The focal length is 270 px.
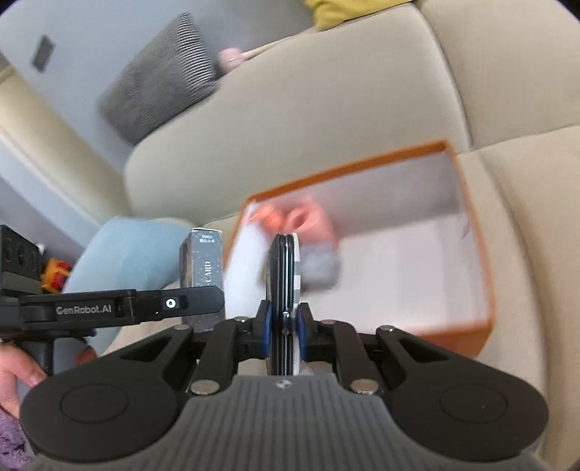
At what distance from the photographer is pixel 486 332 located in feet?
0.481

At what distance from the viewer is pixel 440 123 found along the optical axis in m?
0.432

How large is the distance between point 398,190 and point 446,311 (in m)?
0.178

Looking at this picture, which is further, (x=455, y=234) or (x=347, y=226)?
(x=347, y=226)

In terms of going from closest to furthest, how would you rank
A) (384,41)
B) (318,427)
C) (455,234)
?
(318,427) → (455,234) → (384,41)

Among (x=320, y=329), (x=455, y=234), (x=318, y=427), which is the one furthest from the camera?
(x=455, y=234)

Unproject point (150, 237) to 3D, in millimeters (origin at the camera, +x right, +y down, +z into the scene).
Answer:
(-300, -16, 554)

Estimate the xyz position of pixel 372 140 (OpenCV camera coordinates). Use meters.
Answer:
(0.180, -0.218, 0.523)

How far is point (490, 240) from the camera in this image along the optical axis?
289 millimetres

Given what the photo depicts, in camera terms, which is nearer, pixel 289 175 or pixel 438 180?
pixel 438 180

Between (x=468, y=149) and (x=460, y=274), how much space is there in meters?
0.260

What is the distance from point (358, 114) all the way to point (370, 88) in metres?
0.062

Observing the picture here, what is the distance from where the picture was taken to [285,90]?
0.477m

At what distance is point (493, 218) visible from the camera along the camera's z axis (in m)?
0.300

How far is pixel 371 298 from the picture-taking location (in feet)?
1.108

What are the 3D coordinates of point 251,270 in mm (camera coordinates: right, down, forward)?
(-50, 38, 392)

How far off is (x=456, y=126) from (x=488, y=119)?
72 millimetres

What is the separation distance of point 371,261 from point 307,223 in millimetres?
105

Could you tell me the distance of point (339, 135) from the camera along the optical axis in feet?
1.720

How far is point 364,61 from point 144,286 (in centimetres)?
67.2

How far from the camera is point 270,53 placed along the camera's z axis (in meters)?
0.460

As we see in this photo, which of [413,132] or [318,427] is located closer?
[318,427]

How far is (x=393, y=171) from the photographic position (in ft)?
1.115
